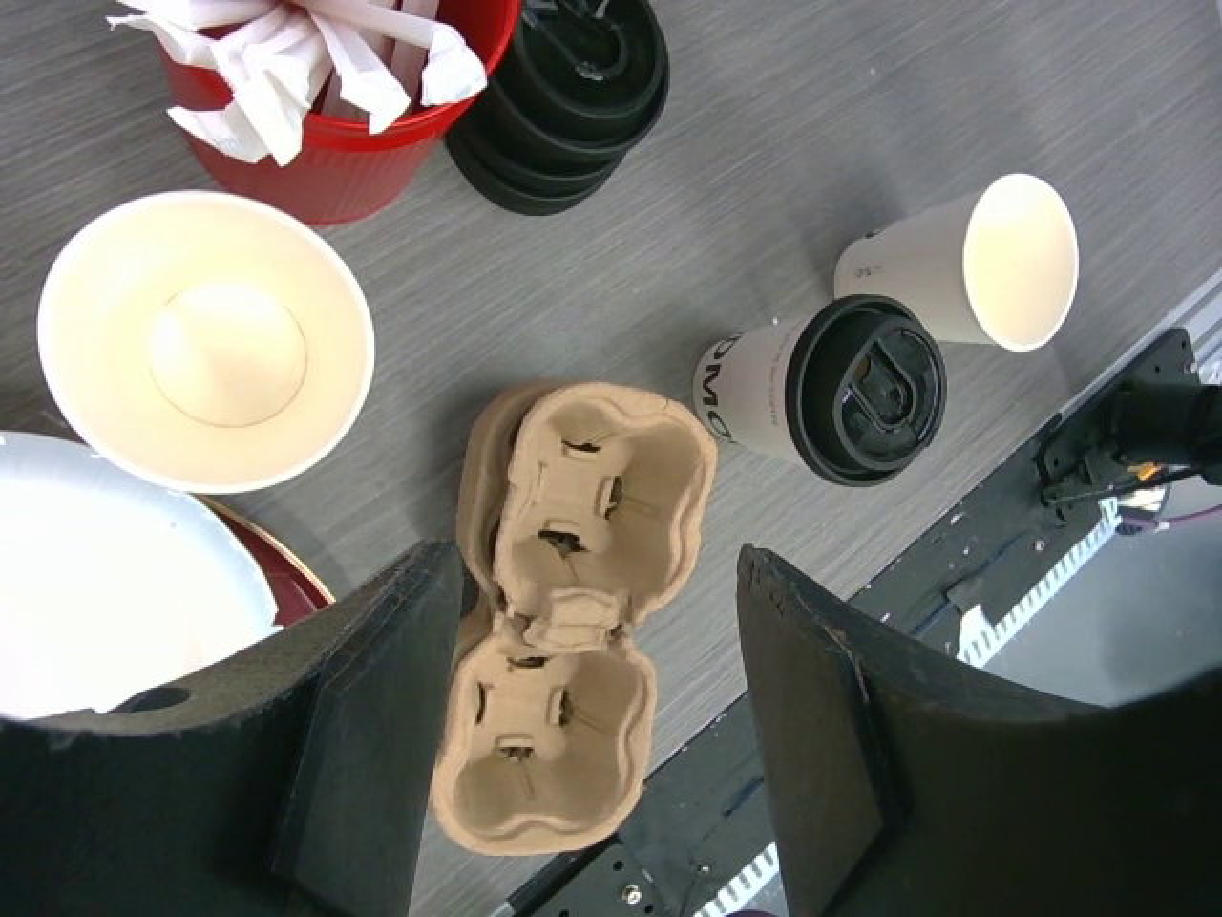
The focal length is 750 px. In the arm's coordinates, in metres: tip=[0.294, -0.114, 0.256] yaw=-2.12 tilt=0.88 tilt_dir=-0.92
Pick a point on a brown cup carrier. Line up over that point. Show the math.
Brown cup carrier: at (564, 633)
Where the gripper would land: (400, 466)
Gap right in the picture ~ 0.057 m
Gap up in the picture ~ -0.071 m
Picture right, in the arm's axes = (cos(yaw), sin(yaw)) = (cos(-2.12), sin(-2.12)) = (-0.522, -0.853)
Picture up, in the arm's axes = (-sin(yaw), cos(yaw)) = (0.853, -0.522)
Move = gap right * picture right + gap up * picture up = 0.057 * (-0.522, -0.853) + (-0.071) * (0.853, -0.522) = (-0.090, -0.012) m
New position = tip + move = (0.294, -0.114) + (-0.090, -0.012) = (0.204, -0.126) m
Distance to move = sqrt((-0.090)**2 + (-0.012)**2) = 0.091 m
Lined up to begin with (within 0.02 m)? 0.091 >= 0.02, so no
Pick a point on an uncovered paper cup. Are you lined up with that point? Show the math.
Uncovered paper cup: at (993, 258)
Where the gripper would land: (400, 466)
Gap right in the picture ~ 0.294 m
Gap up in the picture ~ 0.107 m
Picture right, in the arm's axes = (cos(yaw), sin(yaw)) = (cos(-2.12), sin(-2.12)) = (-0.522, -0.853)
Picture up, in the arm's axes = (-sin(yaw), cos(yaw)) = (0.853, -0.522)
Move = gap right * picture right + gap up * picture up = 0.294 * (-0.522, -0.853) + 0.107 * (0.853, -0.522) = (-0.062, -0.307) m
New position = tip + move = (0.294, -0.114) + (-0.062, -0.307) = (0.232, -0.421) m
Distance to move = sqrt((-0.062)**2 + (-0.307)**2) = 0.313 m
Lined up (within 0.02 m)? 0.313 >= 0.02, so no
